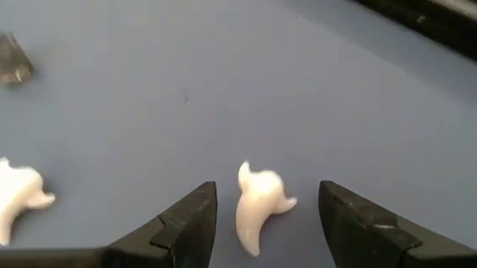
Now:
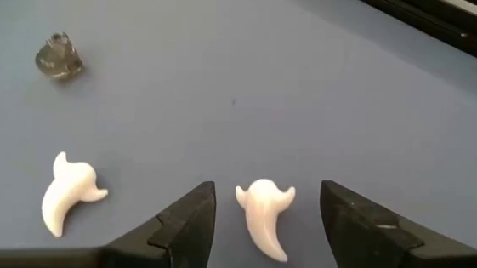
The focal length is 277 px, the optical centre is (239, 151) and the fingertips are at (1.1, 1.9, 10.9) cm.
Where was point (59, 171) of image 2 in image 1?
[1, 177]
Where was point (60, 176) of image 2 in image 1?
[3, 183]
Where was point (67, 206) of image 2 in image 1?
[13, 213]
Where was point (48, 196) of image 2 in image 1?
out of view
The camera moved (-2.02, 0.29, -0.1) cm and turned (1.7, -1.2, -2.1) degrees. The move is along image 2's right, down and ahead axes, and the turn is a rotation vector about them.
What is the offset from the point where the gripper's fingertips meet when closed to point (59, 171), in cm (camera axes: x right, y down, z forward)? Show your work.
Same point in image 1: (1, 177)
Lens distortion: small
With the camera's turn undone = (1, 177) rotated by (-1.7, 1.2, 2.1) degrees = (9, 176)
Disparity in x = 9 - 59 = -50 px
Pixels from centre = 9 - 239 = -230 px
Depth = (focal length * move right - pixels from centre * move ahead) / disparity = (277 * (-2.02) - (-230) * (-0.1)) / (-50) = (-559.54 - 23) / (-50) = -582.54 / (-50) = 11.7 cm
Right of the camera = (x - centre x) * depth / focal length = (59 - 239) * 11.7 / 277 = -7.6 cm
Down from the camera = (y - centre y) * depth / focal length = (171 - 151) * 11.7 / 277 = 0.8 cm
From the fingertips = (right, down, depth) - fingertips = (-7.6, 0.8, 11.7) - (1.1, 1.9, 10.9) = (-8.7, -1.1, 0.8) cm
If I closed now, would that point be between the fingertips? no
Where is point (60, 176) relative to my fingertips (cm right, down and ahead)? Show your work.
Same point in image 1: (3, 183)
Lens distortion: small
With the camera's turn undone = (3, 183) rotated by (-1.7, 1.2, 2.1) degrees = (11, 182)
Disparity in x = 11 - 60 = -49 px
Pixels from centre = 11 - 239 = -228 px
Depth = (focal length * move right - pixels from centre * move ahead) / disparity = (277 * (-2.02) - (-228) * (-0.1)) / (-49) = (-559.54 - 22.8) / (-49) = -582.34 / (-49) = 11.9 cm
Right of the camera = (x - centre x) * depth / focal length = (60 - 239) * 11.9 / 277 = -7.7 cm
Down from the camera = (y - centre y) * depth / focal length = (176 - 151) * 11.9 / 277 = 1.1 cm
From the fingertips = (right, down, depth) - fingertips = (-7.7, 1.1, 11.9) - (1.1, 1.9, 10.9) = (-8.8, -0.8, 1.0) cm
If I closed now, would that point be between the fingertips? no
